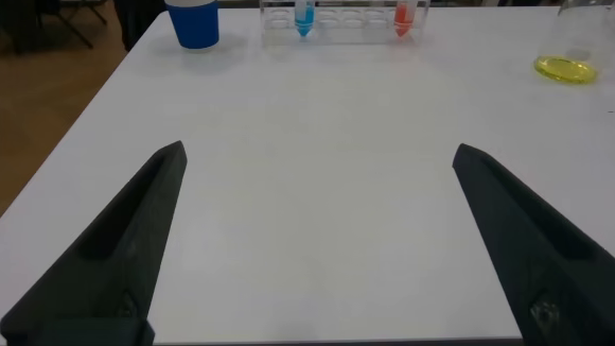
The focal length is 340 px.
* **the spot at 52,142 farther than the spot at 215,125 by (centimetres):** 107.3
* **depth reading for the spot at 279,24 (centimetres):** 54.0
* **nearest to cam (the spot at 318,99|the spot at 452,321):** spot at 452,321
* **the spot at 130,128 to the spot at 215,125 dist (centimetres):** 9.2
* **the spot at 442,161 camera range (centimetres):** 33.5
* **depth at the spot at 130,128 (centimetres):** 36.1
